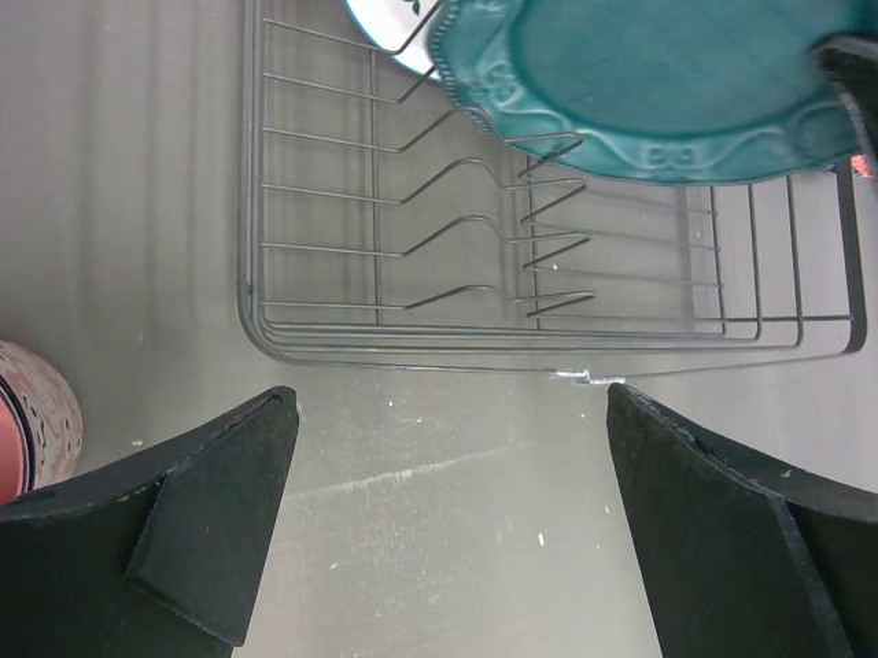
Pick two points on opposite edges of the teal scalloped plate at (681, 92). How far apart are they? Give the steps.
Actual size ~ 16.9 cm
Edges: (449, 92), (833, 92)
Size in the image = 833 - 449 = 384 px
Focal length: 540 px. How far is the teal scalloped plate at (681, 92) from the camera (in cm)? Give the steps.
Distance from the camera = focal length * actual size / size in the image = 540 * 16.9 / 384 = 23.8 cm
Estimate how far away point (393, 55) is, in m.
0.321
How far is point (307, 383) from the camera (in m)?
0.291
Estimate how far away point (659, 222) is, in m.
0.438
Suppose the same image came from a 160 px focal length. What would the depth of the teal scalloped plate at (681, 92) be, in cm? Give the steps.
Distance from the camera = focal length * actual size / size in the image = 160 * 16.9 / 384 = 7.0 cm
